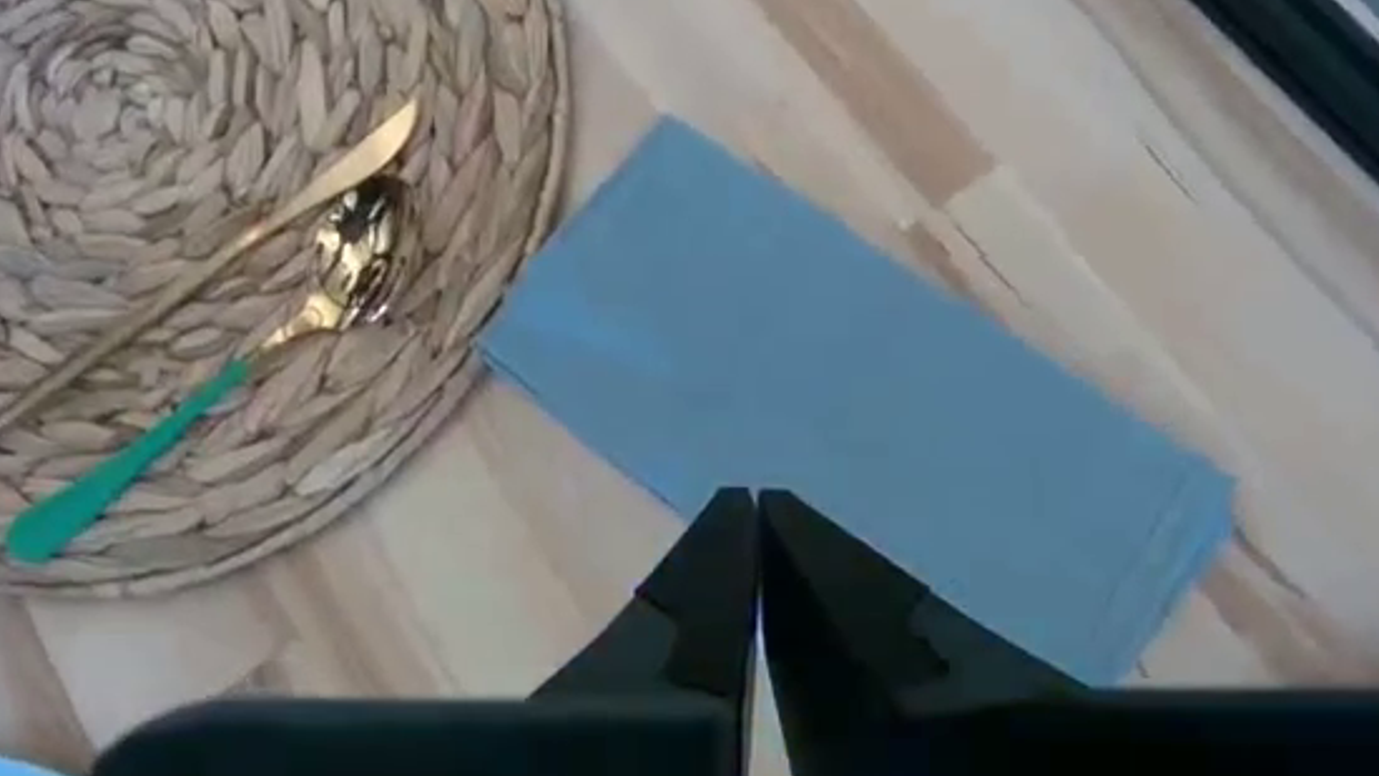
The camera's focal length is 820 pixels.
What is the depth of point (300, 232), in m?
0.313
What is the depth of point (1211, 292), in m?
0.279
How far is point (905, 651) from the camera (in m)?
0.065
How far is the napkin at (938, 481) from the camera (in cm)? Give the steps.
True size ~ 24.4 cm
Opposite edges: (555, 236), (1160, 623)
Apparent size = sqrt((1160 - 555)**2 + (623 - 236)**2) = 718 px
Distance from the camera = focal length * true size / apparent size = 820 * 24.4 / 718 = 27.9 cm
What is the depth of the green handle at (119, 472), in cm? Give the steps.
True size ~ 10.5 cm
Opposite edges: (10, 555), (243, 380)
Apparent size = sqrt((243 - 10)**2 + (555 - 380)**2) = 291 px
Distance from the camera = focal length * true size / apparent size = 820 * 10.5 / 291 = 29.6 cm
